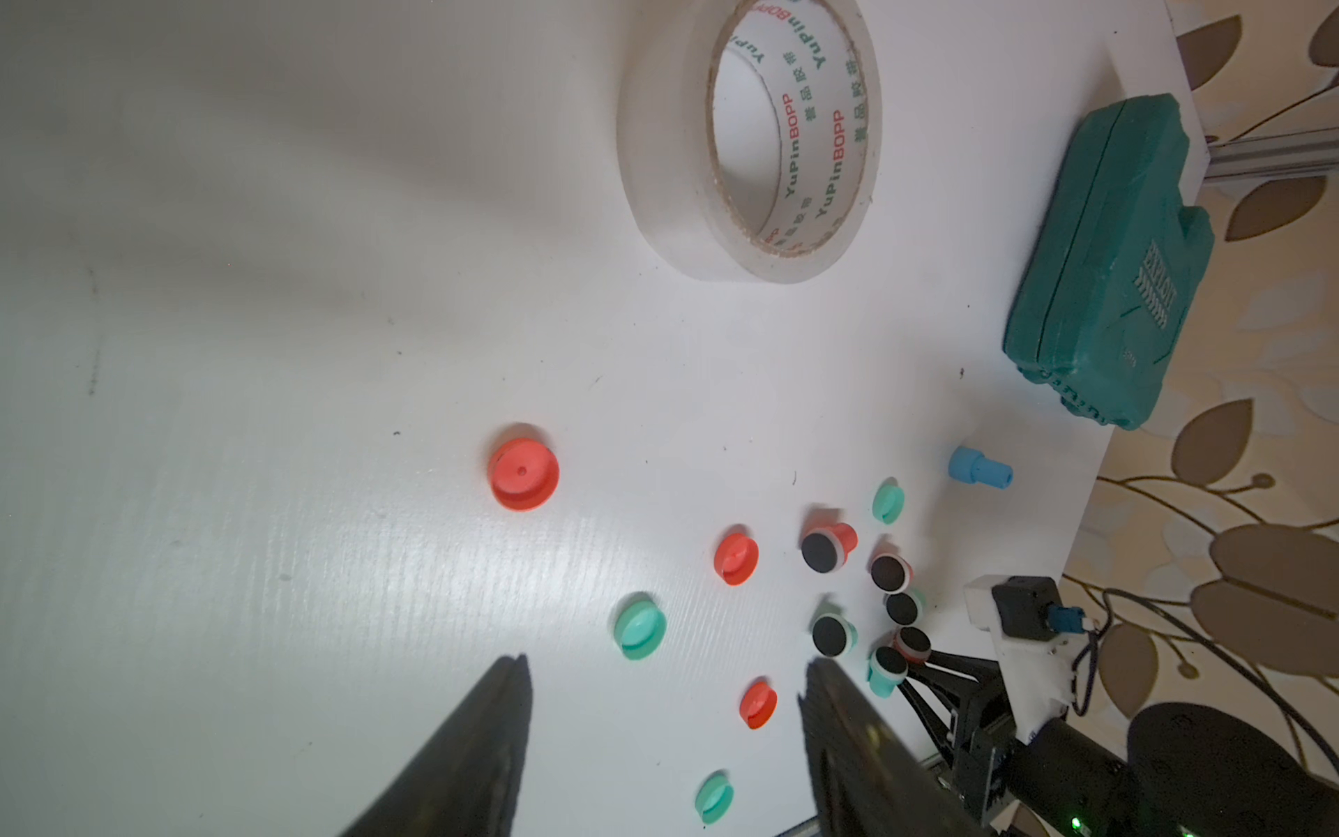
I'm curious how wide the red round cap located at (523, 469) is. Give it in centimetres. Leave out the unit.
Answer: 2.6
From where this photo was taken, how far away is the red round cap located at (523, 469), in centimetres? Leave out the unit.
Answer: 18.3
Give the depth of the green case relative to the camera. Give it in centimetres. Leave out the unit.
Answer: 33.7
